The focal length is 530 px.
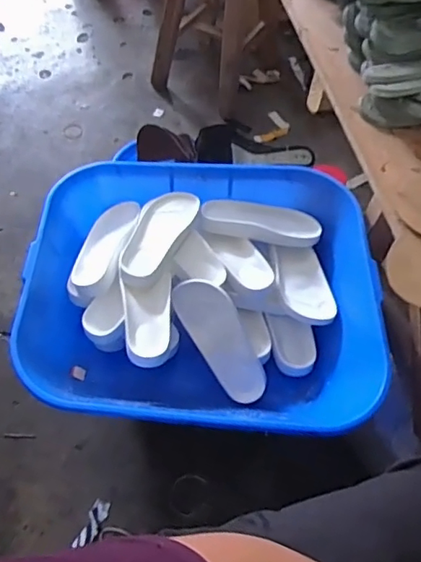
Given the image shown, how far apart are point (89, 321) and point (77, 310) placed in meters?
0.097

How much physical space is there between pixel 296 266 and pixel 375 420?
0.323 meters

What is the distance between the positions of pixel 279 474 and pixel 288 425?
34.3 centimetres

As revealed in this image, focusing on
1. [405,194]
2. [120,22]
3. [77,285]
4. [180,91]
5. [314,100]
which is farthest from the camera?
[120,22]

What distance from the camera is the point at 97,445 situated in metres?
1.111

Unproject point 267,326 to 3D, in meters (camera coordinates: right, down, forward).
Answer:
(0.103, 0.081, 1.023)

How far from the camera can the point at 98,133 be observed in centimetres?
155.6

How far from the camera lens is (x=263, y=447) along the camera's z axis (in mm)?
1115

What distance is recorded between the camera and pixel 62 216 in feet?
3.301

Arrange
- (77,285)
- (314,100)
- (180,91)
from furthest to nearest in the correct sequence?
(180,91), (77,285), (314,100)

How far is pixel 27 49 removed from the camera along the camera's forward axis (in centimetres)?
172.5

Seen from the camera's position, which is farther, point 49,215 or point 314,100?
point 49,215

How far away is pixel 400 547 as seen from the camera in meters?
0.500

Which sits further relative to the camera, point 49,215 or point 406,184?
point 49,215

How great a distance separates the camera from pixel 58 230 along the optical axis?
0.992m

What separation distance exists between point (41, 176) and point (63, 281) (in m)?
0.609

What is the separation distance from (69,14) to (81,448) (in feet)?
5.136

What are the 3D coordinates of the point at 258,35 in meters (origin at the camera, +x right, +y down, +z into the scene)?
(0.144, -0.762, 1.596)

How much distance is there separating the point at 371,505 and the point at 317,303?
0.501 m

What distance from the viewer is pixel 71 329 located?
1.004m

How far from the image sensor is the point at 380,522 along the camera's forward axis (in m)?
0.522

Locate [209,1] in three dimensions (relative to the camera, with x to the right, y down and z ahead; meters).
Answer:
(-0.005, -0.880, 1.596)

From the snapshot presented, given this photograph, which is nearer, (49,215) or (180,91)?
(49,215)
